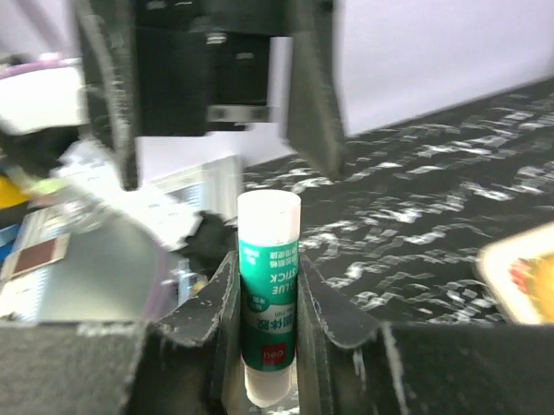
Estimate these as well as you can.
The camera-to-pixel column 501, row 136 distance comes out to 67.6 cm.
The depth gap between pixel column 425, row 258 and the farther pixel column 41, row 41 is 10.9 cm.
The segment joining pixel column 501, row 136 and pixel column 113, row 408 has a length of 79.3 cm.
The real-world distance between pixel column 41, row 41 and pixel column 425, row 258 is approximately 79.7 cm.
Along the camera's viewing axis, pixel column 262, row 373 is 12.5 cm out.
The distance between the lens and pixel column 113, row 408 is 3.2 cm.
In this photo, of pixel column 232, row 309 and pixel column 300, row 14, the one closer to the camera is pixel column 232, row 309.
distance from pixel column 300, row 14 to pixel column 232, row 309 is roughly 13.0 cm
